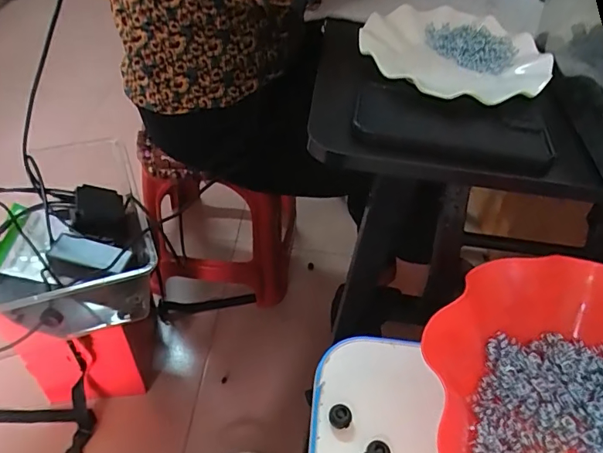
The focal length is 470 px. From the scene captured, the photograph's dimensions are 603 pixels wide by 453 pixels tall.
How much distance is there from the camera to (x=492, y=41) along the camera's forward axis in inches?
19.32

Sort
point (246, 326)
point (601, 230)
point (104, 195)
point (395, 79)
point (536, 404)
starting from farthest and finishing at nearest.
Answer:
point (246, 326) → point (104, 195) → point (601, 230) → point (395, 79) → point (536, 404)

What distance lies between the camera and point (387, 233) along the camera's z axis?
485mm

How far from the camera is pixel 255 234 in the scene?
1006mm

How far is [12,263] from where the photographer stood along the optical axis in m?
0.754

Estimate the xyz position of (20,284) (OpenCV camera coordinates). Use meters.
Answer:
(-0.450, 0.092, 0.747)

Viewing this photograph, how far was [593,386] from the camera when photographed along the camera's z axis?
35.1cm

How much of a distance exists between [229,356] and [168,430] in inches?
7.51

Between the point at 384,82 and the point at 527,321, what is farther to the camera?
the point at 384,82

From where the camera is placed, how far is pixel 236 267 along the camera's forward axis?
1.073 meters

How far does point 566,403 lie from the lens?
348 millimetres

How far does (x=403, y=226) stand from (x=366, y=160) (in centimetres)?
13.2

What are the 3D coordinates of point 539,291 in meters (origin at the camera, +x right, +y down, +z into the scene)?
(0.184, 0.050, 0.371)

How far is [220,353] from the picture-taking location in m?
1.055

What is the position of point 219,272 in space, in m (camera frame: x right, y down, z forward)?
(-0.186, 0.105, 1.074)

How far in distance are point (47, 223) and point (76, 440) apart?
1.447 feet

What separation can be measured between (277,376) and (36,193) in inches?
23.21

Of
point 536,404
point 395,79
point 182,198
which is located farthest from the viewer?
point 182,198

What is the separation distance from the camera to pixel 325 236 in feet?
4.744

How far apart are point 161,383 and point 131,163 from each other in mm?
474

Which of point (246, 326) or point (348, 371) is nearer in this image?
point (348, 371)

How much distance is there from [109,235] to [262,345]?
43.0 centimetres

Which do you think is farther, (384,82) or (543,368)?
(384,82)
